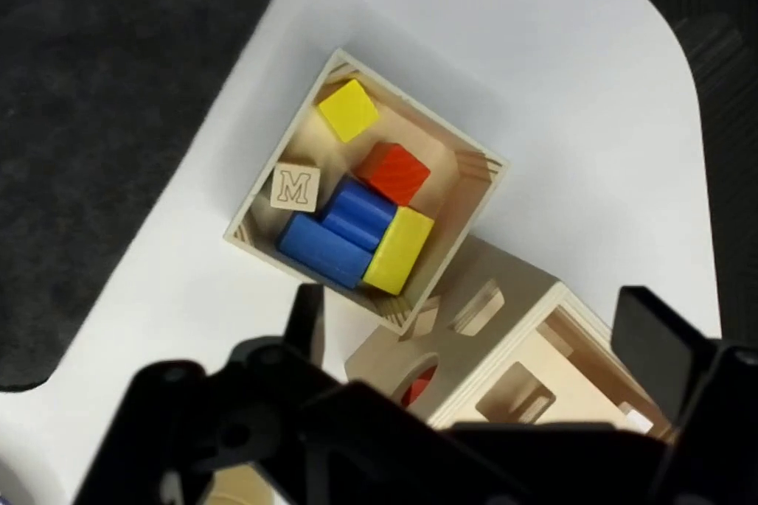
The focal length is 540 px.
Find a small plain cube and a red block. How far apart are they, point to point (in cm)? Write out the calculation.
Small plain cube: at (294, 186), depth ≈ 35.5 cm
Red block: at (397, 173), depth ≈ 33.6 cm
Gap across the image ≈ 6.6 cm
Depth gap = 35.5 - 33.6 = 1.9 cm
Total distance = sqrt(gap across the image^2 + depth gap^2) = sqrt(6.6^2 + 1.9^2) = 6.9 cm
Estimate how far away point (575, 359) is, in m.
0.38
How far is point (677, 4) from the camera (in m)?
1.22
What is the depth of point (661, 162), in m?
0.43
